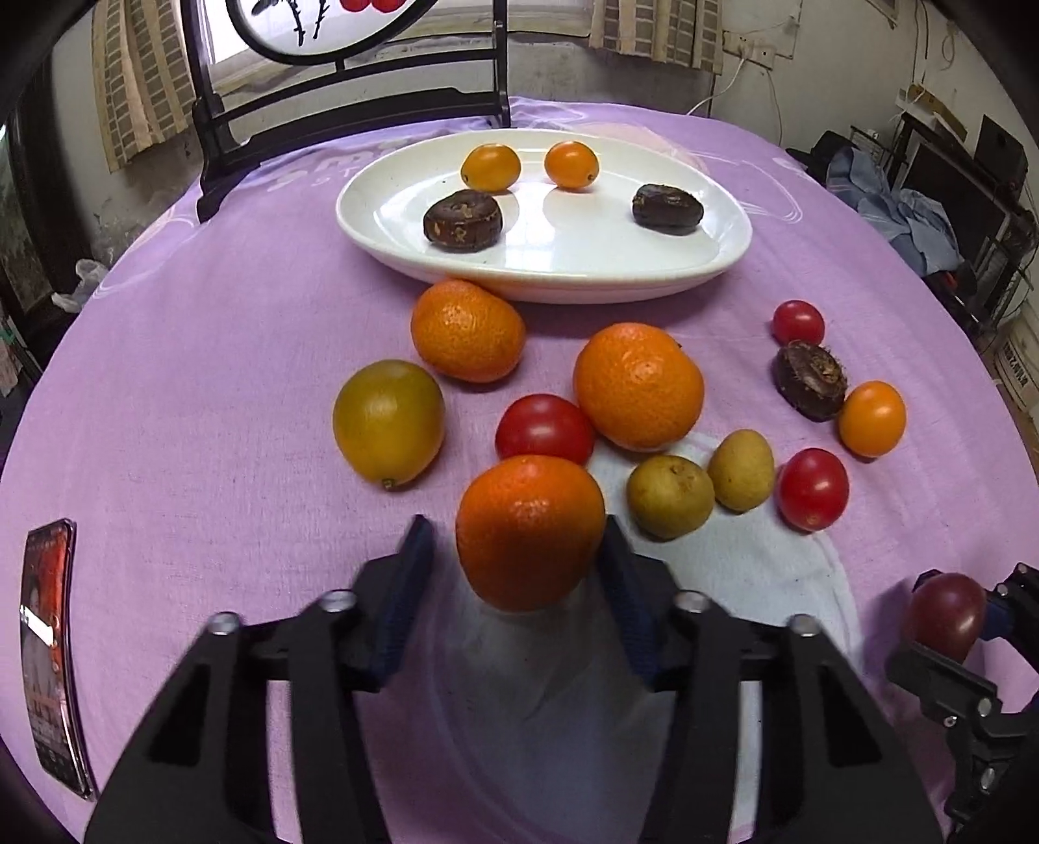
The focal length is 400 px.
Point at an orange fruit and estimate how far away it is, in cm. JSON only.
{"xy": [532, 517], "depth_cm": 8.9}
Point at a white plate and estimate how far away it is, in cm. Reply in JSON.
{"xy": [568, 247], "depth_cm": 20.4}
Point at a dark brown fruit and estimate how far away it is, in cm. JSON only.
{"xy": [810, 379], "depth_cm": 14.0}
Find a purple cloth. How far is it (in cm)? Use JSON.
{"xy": [178, 432], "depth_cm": 14.2}
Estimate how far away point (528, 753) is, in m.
0.085
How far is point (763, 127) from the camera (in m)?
0.775
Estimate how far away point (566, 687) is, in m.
0.097
